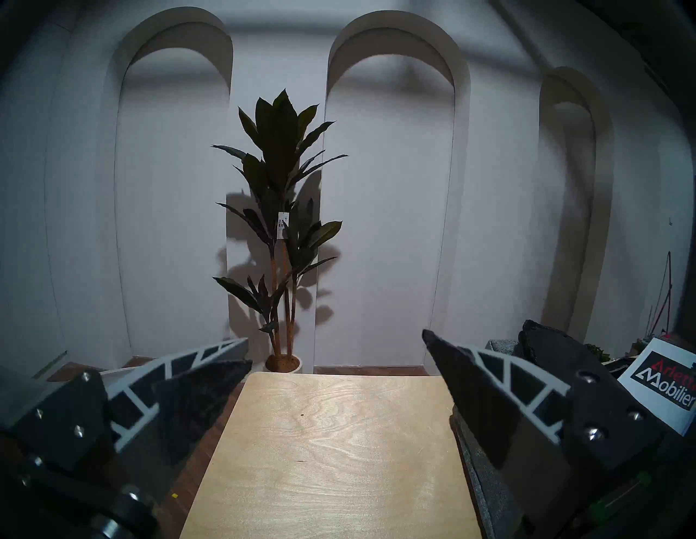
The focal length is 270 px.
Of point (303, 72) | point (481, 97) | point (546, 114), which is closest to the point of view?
point (303, 72)

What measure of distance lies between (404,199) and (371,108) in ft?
1.88

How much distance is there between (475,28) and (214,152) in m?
1.69

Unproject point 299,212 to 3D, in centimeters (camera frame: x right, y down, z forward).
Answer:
(-22.7, -29.0, 136.2)

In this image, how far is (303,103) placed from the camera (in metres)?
1.27

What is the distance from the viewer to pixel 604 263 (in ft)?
5.37

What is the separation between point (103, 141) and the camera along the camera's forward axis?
124.6 centimetres

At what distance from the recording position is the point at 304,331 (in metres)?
1.55

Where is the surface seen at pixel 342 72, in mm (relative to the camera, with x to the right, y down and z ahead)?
(-3, -1144, 1431)

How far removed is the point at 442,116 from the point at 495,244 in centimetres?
85.0

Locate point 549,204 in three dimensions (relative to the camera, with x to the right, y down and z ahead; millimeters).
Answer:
(1479, -454, 1718)

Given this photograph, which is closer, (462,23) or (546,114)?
(462,23)

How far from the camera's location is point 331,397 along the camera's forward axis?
45.0 cm

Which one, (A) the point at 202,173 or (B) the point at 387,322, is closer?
(A) the point at 202,173

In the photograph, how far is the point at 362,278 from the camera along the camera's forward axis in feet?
5.61

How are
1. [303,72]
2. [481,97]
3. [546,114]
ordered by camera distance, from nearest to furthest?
1. [303,72]
2. [481,97]
3. [546,114]

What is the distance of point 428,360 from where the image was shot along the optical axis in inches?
71.15

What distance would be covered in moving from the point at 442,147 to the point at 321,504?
69.96 inches

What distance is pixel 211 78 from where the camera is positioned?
1.35 metres

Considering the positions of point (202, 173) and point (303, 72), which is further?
point (202, 173)

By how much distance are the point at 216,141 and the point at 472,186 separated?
1.49 meters

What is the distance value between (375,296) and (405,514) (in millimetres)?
1504

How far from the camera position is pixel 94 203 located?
4.150 ft
